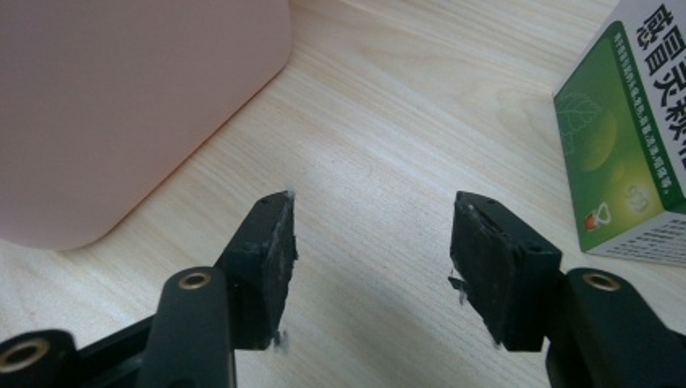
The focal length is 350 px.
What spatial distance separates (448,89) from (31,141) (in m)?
0.165

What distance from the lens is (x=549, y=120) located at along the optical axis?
0.550ft

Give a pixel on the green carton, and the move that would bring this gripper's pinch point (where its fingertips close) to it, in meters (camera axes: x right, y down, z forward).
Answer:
[622,152], offset (0.089, -0.021, 0.009)

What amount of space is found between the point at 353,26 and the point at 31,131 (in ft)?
0.515

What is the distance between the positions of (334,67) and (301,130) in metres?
0.043

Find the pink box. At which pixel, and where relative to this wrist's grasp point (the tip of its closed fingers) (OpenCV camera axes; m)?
(122, 104), offset (-0.081, -0.036, 0.002)

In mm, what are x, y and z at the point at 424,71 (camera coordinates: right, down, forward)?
(43, -63, 182)

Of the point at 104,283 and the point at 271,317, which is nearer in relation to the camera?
the point at 271,317

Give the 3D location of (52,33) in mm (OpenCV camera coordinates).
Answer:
(-74, -41, 89)

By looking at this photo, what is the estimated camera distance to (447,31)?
196 millimetres

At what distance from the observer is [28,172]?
10.1cm

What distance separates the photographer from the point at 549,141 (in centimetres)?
16.2

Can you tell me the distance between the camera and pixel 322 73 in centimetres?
18.1

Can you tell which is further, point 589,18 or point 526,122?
point 589,18

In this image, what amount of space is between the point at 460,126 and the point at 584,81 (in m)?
0.053

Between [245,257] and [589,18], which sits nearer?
[245,257]

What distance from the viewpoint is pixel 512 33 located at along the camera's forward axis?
19.6cm

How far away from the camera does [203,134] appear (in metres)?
0.154

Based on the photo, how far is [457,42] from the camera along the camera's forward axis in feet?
0.630
